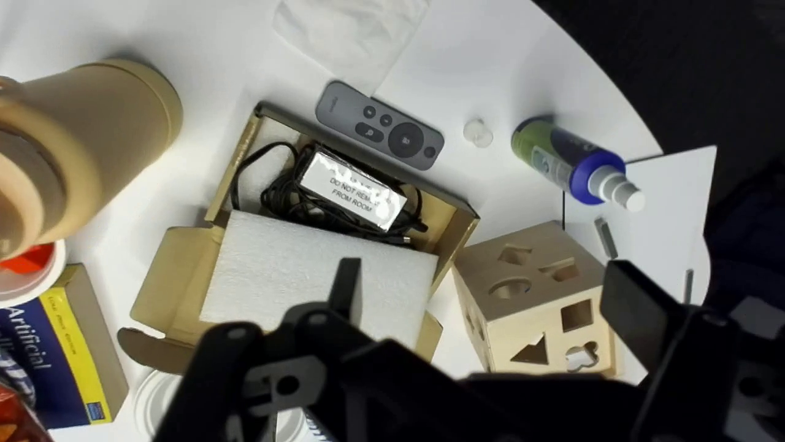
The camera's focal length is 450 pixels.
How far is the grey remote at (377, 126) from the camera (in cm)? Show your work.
True size ≈ 13.9 cm
Edges: (321, 97), (436, 156)
Size in the image = sqrt((436 - 321)^2 + (156 - 97)^2) = 129 px
Distance from the camera = focal length * true size / size in the image = 450 * 13.9 / 129 = 48.5 cm
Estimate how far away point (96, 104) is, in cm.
29.9
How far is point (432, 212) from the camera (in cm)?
53.2
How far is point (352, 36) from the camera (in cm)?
43.4
